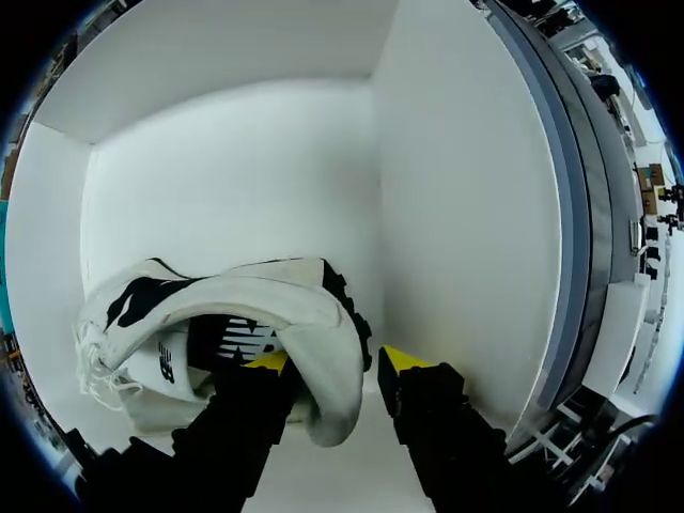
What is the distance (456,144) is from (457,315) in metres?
0.073

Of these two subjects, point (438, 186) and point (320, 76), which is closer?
point (438, 186)

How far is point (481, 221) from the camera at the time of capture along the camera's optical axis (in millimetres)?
69

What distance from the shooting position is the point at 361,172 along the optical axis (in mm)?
167

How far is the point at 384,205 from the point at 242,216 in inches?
4.34

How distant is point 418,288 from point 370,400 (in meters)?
0.123

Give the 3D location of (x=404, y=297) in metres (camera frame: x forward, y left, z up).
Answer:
(0.141, -0.042, -0.023)

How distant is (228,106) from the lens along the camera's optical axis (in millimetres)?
151

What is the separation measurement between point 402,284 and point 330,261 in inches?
2.23

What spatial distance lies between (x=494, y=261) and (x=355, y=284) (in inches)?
4.61

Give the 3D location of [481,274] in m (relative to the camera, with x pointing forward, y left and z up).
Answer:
(0.071, -0.052, -0.004)

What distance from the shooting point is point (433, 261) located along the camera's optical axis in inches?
4.17

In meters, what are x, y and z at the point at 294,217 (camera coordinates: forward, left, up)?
(0.165, 0.034, 0.033)

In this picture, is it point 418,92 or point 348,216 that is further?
point 348,216

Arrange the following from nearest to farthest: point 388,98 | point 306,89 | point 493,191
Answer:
point 493,191, point 388,98, point 306,89

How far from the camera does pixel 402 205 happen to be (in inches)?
5.43

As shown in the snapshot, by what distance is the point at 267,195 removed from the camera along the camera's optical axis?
0.162 metres

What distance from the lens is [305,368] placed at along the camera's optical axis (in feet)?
0.237

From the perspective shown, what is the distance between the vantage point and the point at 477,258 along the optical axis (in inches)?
2.89

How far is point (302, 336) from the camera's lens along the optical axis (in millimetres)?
78

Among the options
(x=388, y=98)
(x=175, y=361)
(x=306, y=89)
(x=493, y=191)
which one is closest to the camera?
(x=493, y=191)

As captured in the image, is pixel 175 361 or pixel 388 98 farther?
pixel 388 98

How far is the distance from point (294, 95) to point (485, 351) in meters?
0.222
